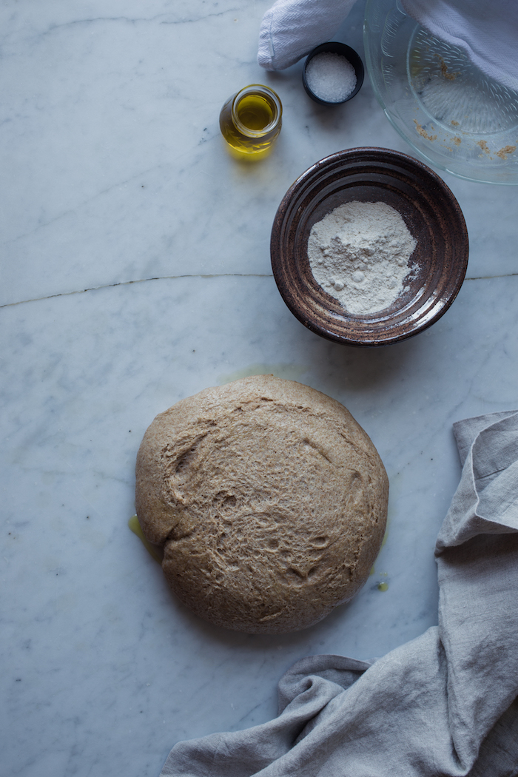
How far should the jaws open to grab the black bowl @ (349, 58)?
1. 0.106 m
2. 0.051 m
2. 0.051 m
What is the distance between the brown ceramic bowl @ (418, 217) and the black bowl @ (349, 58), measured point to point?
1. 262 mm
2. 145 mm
2. 145 mm
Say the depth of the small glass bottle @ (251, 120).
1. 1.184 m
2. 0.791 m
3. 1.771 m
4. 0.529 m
4. 0.529 m
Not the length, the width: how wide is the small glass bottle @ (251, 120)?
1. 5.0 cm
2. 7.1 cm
1. 5.0 cm
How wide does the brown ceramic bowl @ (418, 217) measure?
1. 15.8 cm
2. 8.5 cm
1. 15.8 cm
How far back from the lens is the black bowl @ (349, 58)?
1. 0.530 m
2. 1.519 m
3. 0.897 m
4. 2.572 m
1. 0.530 m
